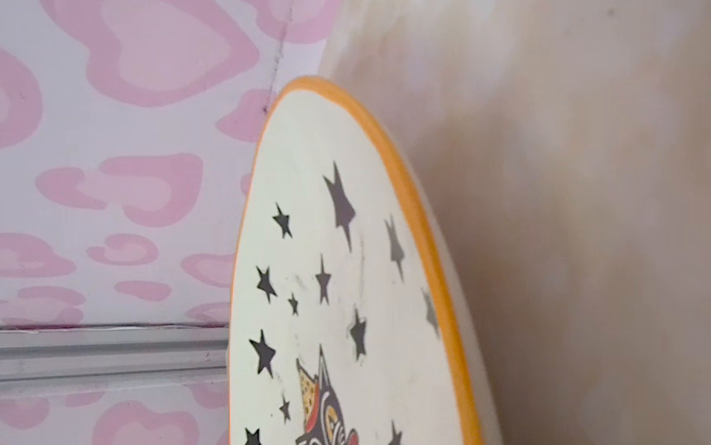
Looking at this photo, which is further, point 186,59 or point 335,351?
point 186,59

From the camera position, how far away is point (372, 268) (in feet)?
0.476

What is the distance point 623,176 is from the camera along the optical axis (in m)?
0.082

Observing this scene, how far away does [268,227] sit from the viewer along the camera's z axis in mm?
221

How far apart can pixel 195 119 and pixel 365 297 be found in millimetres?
193

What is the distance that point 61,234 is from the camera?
0.385 m

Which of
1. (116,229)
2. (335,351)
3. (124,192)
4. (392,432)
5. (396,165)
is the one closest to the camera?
(396,165)

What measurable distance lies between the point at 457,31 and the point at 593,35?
0.047 m

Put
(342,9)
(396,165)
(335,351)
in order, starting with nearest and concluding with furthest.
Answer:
(396,165), (335,351), (342,9)

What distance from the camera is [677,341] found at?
0.069 metres

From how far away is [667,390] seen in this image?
0.070 metres

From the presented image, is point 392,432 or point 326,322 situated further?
point 326,322

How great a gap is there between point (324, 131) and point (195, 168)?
8.05 inches

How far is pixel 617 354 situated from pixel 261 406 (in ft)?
0.630

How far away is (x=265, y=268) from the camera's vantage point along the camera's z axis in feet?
0.755

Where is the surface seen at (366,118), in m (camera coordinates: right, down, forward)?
(0.003, -0.019, 0.120)

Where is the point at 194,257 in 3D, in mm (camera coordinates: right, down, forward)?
(-104, 26, 421)

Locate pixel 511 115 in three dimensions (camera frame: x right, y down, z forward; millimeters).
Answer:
(32, -20, 112)

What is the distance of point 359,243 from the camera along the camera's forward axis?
154mm

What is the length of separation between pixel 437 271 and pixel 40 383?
0.473 m

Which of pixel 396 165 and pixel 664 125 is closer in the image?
pixel 664 125

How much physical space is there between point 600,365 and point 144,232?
1.144 ft

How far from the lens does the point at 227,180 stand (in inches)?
14.04
